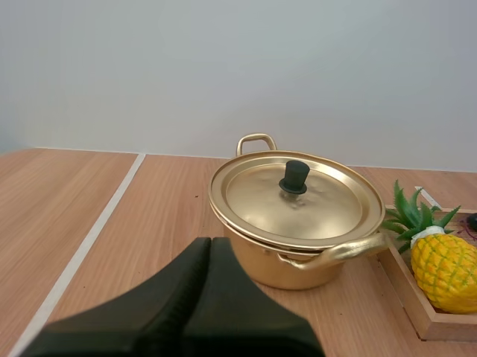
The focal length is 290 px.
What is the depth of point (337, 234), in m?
0.238
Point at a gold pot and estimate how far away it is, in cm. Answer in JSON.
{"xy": [299, 256], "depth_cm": 22.0}
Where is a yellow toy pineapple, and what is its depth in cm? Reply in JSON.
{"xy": [443, 263], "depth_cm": 23.6}
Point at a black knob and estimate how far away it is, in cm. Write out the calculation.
Position in the image: (294, 177)
Edges: (289, 193), (301, 161)
Apparent size = sqrt((301 - 289)^2 + (193 - 161)^2) = 34 px
Actual size: about 3.3 cm
Distance from the camera = focal length * actual size / apparent size = 290 * 3.3 / 34 = 28.1 cm
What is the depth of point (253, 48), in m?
0.404
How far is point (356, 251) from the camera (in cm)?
19.7
